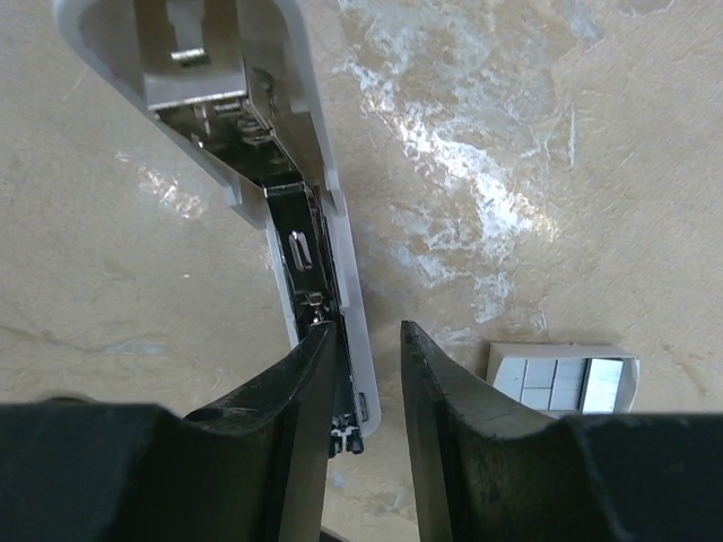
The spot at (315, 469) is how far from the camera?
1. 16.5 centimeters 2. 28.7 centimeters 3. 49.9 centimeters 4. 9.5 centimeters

4.

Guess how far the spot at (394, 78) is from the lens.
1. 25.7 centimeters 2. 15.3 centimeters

2.

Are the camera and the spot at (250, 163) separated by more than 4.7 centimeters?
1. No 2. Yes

2.

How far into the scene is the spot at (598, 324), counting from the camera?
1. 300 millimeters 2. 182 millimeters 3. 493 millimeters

2.

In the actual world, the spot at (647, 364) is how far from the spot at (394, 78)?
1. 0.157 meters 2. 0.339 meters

1.

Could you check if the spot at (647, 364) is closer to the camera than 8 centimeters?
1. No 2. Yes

1.

